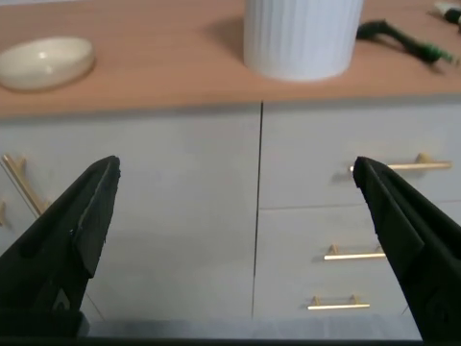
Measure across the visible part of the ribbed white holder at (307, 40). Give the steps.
True span ≈ 13.2 cm
Opposite edges: (243, 40), (354, 40)
Span in the image = 354 − 243 = 111 px
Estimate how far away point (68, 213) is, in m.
0.088
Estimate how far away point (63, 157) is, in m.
0.453
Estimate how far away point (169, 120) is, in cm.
40.8
